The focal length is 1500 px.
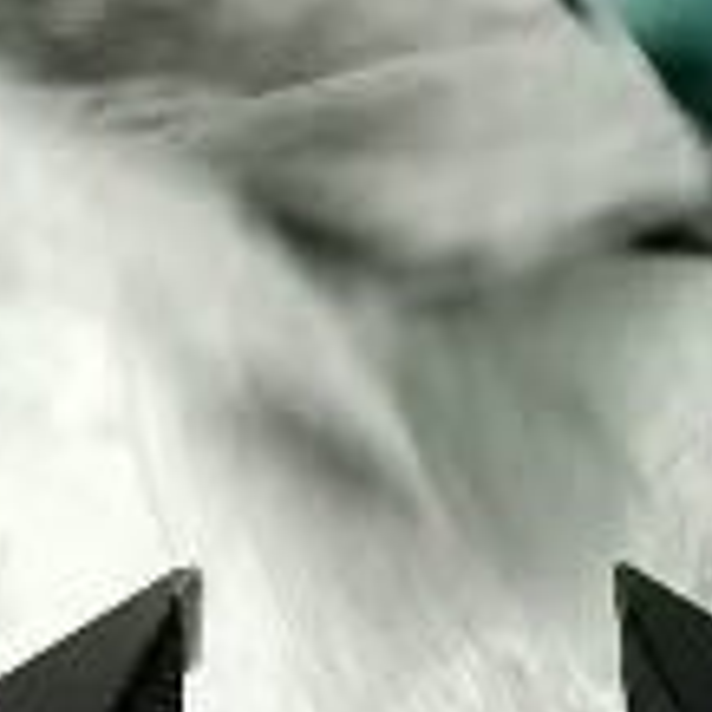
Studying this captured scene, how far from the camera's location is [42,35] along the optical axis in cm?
29.5

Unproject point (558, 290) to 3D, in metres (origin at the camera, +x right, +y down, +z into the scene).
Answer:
(0.036, -0.012, 0.268)

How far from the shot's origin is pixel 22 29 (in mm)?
295

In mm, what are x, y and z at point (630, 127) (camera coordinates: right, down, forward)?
(49, -41, 269)

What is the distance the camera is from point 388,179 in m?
0.27

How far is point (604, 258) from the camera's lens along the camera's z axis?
26.9 cm

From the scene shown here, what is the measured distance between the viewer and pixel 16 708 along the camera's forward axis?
127 millimetres

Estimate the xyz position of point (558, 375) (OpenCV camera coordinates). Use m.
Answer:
(0.036, 0.004, 0.268)

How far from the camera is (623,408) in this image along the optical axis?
267 millimetres

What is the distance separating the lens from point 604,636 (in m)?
0.27

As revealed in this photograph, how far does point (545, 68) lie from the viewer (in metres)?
0.27

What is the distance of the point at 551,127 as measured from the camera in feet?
0.89

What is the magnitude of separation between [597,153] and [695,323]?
3.5 centimetres

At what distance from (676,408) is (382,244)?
60 millimetres

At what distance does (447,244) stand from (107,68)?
8.0 centimetres

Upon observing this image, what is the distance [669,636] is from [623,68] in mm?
149
